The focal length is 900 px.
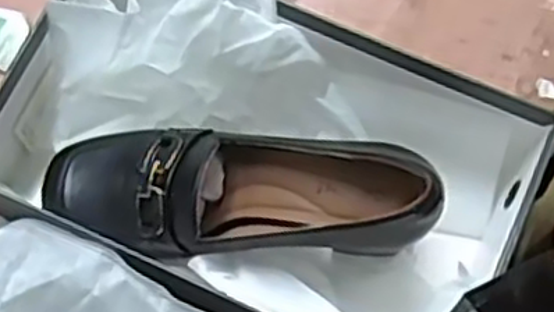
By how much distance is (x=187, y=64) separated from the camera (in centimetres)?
53.3

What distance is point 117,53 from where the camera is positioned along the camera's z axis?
544mm

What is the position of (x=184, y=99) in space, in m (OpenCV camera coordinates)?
(-0.058, -0.035, 0.557)

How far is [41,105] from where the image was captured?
55.5 cm

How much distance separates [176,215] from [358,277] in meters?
0.123

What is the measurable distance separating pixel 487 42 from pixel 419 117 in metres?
0.101

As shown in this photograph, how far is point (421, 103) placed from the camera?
56.4 centimetres

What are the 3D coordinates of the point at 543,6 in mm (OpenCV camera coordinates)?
(181, -102, 647)

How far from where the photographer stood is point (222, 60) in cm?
52.2

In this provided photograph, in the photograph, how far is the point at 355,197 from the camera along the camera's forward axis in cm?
52.4

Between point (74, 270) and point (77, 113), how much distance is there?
0.424ft

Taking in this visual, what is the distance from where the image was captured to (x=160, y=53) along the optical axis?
532mm

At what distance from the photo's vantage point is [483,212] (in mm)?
577

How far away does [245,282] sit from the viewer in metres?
0.517

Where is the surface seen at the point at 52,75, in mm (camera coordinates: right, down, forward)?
(-139, -50, 549)
